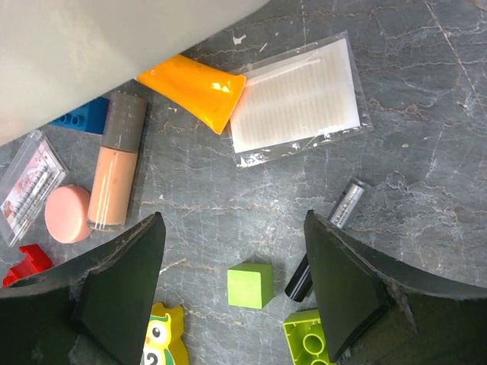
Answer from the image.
- Sorting by position in the frame with the highest in the image listed first, which of the orange tube or the green brick located at x=305, y=342 comes first?
= the orange tube
- From the camera's viewpoint, would 'go left of the orange tube' be a good hint for finding the green brick located at x=305, y=342?
= no
- Switching this landscape shot to portrait by rotating it 90 degrees to the left, is the orange tube above or below the green brick located at x=305, y=342?
= below
